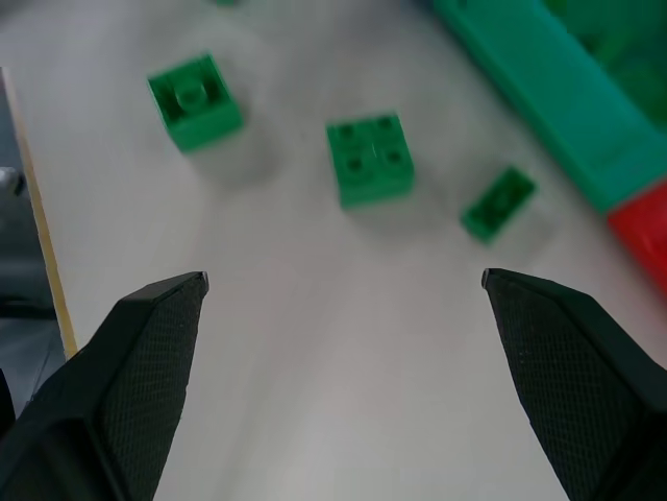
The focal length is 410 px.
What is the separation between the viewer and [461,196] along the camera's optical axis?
18.8cm

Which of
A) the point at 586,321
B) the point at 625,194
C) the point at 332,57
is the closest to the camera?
the point at 586,321

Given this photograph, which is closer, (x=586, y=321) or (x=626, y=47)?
(x=586, y=321)

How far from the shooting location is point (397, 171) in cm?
17.5

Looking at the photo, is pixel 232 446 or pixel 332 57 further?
pixel 332 57

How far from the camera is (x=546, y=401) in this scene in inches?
3.02

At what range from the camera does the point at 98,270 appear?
19.1cm

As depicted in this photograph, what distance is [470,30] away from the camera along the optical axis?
0.195m

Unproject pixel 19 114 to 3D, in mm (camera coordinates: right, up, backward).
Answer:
(-167, 74, -222)

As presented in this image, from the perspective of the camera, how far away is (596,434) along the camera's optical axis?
6.4 centimetres

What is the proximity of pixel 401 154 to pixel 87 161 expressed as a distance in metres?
0.162

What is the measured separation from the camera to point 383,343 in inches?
6.68

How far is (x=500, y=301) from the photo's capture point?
97mm

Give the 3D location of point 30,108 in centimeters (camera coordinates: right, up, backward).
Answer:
(-16.4, 7.8, -22.5)

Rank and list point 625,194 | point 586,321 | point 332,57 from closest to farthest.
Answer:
point 586,321
point 625,194
point 332,57

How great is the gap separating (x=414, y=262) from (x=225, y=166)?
0.103m

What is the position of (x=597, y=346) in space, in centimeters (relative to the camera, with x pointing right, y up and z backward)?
(4.3, -1.5, -6.5)

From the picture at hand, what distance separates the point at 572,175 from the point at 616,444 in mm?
149

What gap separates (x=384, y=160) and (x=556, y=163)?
8.3 cm

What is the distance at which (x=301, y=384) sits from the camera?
167 mm

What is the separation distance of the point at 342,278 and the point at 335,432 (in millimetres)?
63

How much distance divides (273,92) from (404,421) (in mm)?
171

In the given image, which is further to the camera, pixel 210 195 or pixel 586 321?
pixel 210 195
